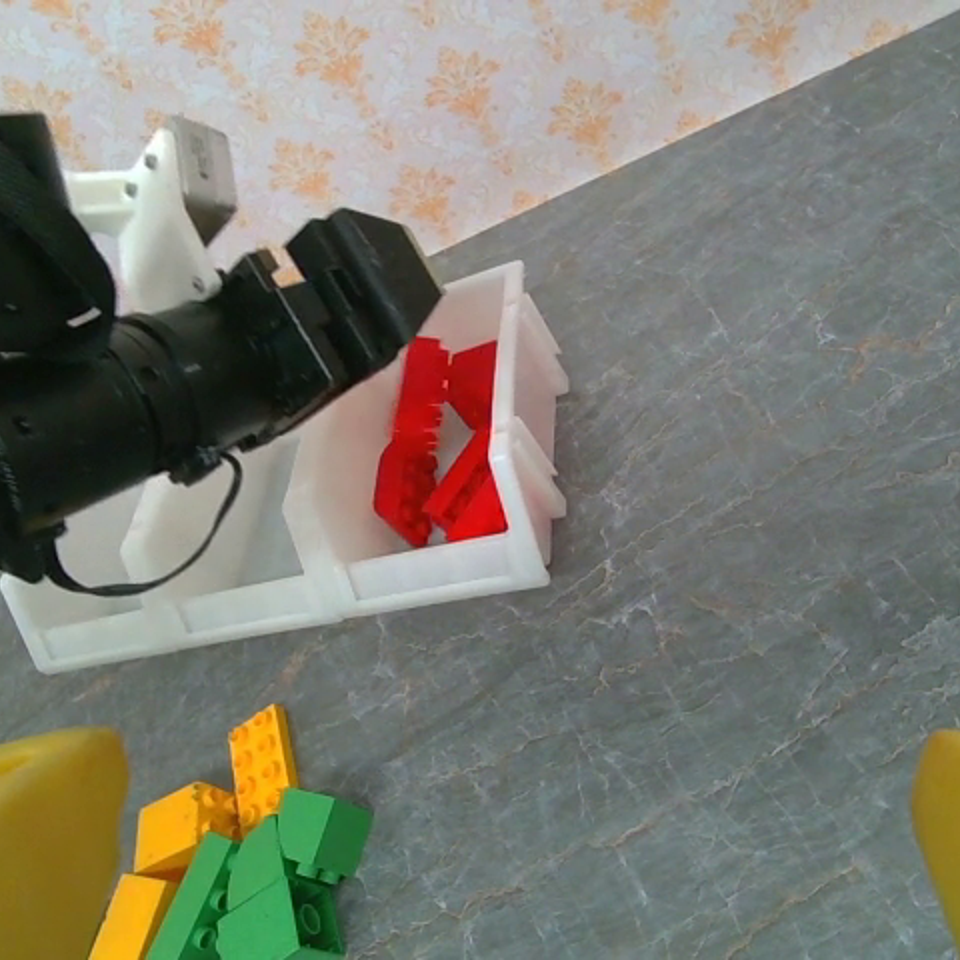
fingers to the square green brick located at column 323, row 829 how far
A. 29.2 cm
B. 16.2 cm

A

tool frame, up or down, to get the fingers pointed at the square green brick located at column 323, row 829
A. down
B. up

A

